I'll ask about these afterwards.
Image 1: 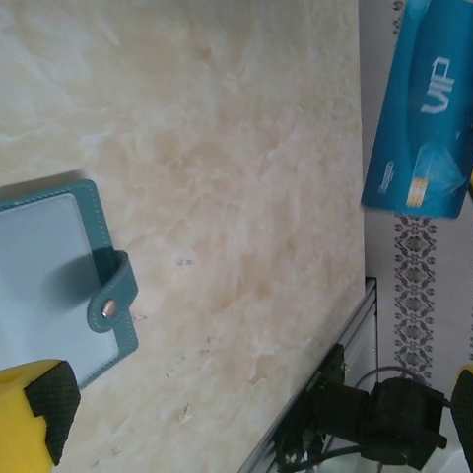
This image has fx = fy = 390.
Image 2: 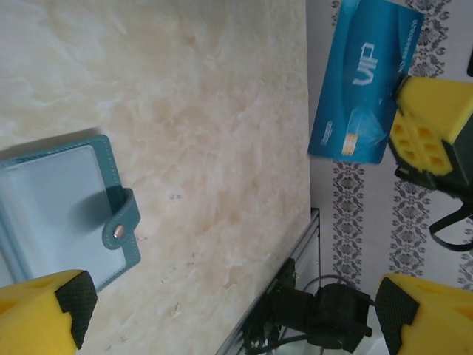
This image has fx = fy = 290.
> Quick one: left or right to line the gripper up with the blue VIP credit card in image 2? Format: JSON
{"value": "right"}
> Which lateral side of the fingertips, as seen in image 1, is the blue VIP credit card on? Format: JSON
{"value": "right"}
